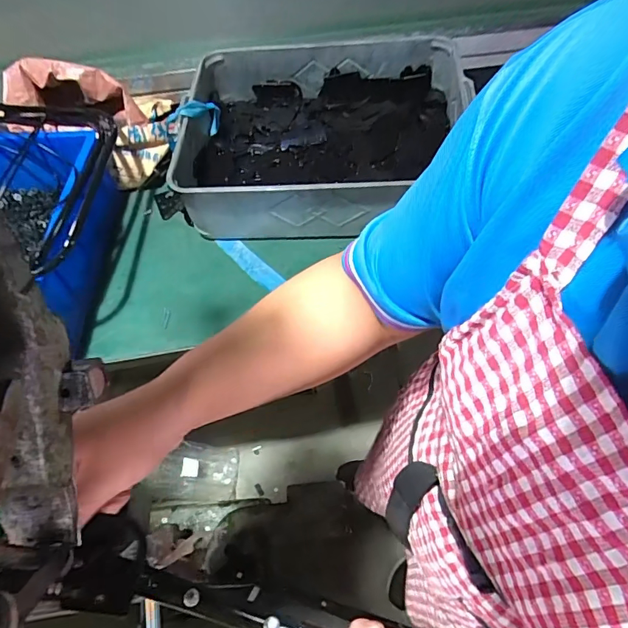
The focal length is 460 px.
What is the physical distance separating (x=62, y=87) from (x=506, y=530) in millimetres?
933

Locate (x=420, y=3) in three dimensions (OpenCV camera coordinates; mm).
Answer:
(274, -801, 1189)

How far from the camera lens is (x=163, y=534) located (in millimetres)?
388

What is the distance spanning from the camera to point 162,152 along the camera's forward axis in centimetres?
85.9

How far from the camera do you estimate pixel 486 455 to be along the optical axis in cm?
28.0

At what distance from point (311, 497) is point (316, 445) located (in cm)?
17.0

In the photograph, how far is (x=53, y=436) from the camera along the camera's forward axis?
0.751 feet

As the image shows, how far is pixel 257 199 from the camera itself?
71.8 centimetres

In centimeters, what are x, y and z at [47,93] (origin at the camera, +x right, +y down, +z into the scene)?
(-46.5, -38.5, 80.4)

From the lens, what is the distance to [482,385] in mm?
277

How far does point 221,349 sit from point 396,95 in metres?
0.751

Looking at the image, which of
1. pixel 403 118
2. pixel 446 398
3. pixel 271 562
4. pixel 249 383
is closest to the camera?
pixel 446 398

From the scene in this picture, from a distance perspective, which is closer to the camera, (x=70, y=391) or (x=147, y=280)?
(x=70, y=391)

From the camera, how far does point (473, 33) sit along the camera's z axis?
0.911 metres

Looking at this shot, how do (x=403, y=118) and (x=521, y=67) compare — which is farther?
(x=403, y=118)

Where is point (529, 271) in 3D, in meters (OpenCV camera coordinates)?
(0.112, -0.022, 0.239)

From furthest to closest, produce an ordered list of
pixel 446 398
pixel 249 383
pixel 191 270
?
pixel 191 270
pixel 249 383
pixel 446 398

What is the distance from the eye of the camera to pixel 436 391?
48.3 cm

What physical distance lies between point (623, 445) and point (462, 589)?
10.51 inches

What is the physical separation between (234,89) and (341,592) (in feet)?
3.553

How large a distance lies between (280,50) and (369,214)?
38.6cm

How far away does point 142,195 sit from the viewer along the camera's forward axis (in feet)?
2.904
